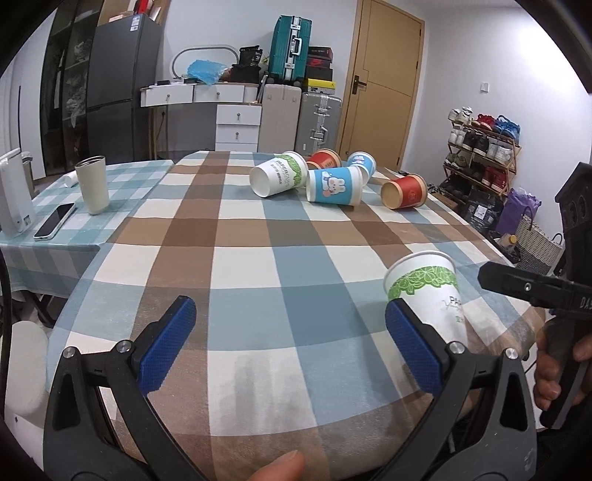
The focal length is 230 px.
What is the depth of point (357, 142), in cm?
237.9
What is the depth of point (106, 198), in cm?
41.9
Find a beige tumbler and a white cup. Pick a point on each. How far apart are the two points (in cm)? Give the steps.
Beige tumbler: at (97, 187), depth ≈ 38.5 cm
White cup: at (284, 172), depth ≈ 36.3 cm
Gap across the image ≈ 44.7 cm
Depth gap = 38.5 - 36.3 = 2.2 cm
Straight-line distance = sqrt(gap across the image^2 + depth gap^2) = sqrt(44.7^2 + 2.2^2) = 44.8 cm
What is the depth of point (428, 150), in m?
2.172
